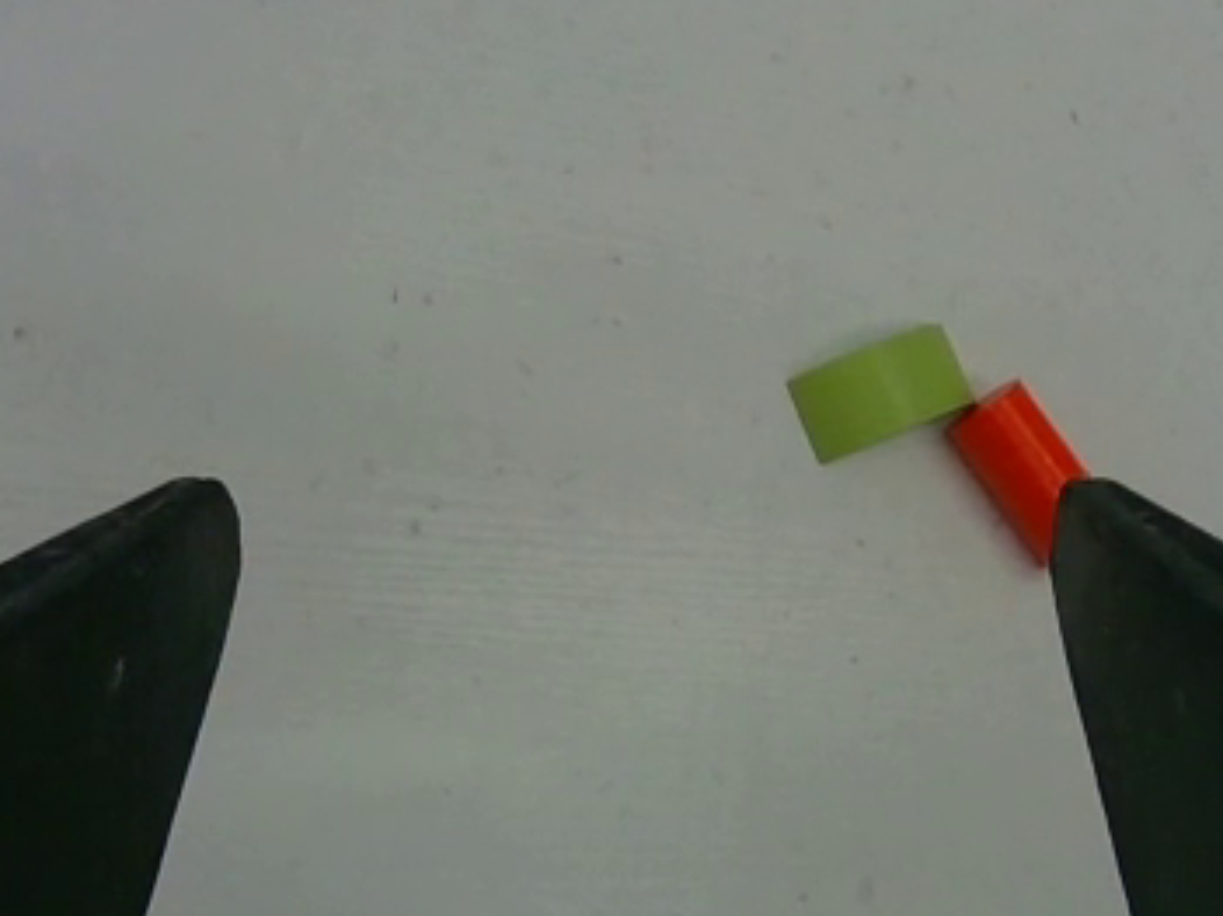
* **the green half-round block @ (897,384) actual length:** 5 centimeters.
